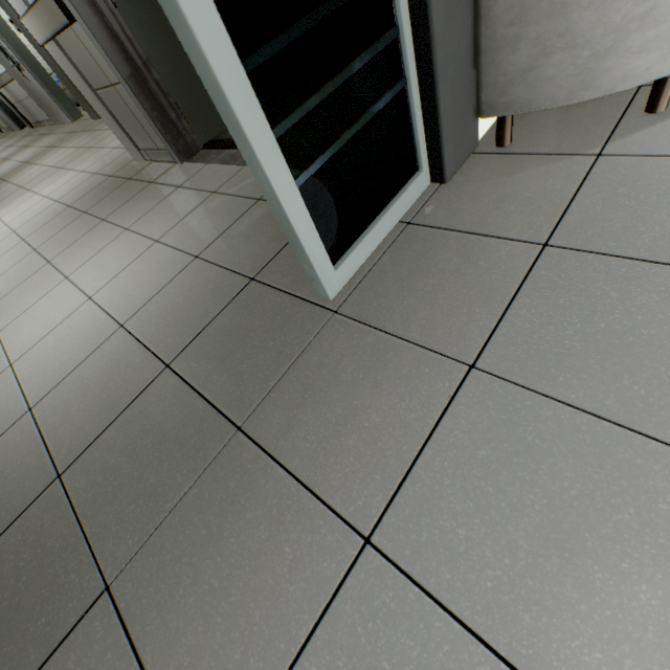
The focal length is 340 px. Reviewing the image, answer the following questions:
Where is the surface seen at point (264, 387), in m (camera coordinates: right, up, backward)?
(-0.23, -0.17, -1.10)

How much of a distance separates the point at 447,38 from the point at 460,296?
0.86 meters

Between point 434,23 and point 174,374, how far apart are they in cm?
147

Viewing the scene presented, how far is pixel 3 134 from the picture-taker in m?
12.5

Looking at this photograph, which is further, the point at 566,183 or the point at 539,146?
the point at 539,146

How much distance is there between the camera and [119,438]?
3.87 feet

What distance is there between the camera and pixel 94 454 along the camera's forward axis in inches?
46.1

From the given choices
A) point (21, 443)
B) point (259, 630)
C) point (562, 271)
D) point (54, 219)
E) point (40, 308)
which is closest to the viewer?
point (259, 630)

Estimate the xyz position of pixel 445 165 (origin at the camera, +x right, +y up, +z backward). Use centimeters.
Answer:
(45, 69, -137)

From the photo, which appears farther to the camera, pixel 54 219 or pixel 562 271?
pixel 54 219

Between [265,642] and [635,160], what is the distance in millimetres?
1757

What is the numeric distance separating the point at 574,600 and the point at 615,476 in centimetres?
24

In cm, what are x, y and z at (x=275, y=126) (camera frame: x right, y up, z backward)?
(-15, 54, -87)

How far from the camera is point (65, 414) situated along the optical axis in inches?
53.6

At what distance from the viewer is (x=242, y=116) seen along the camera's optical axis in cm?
77

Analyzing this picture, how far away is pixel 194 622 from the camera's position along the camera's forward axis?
758 mm

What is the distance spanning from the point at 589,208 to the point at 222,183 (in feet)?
6.84

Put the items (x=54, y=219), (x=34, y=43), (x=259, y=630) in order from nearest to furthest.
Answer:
(x=259, y=630), (x=54, y=219), (x=34, y=43)

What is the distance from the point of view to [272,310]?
131 cm

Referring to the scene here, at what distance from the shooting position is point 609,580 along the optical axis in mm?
582

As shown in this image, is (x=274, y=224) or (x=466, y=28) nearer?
(x=466, y=28)

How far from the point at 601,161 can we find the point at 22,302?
3212 millimetres

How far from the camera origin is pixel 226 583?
0.78 m
